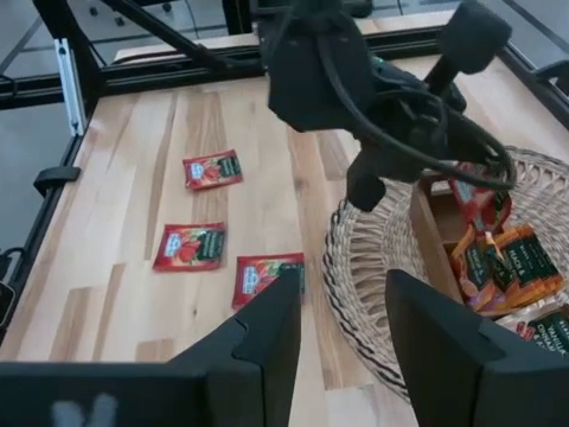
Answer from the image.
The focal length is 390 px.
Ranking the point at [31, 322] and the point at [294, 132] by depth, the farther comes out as the point at [294, 132].
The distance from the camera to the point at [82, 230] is 495 mm.
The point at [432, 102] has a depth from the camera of 264 mm.
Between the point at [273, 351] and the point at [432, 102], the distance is 248 mm.
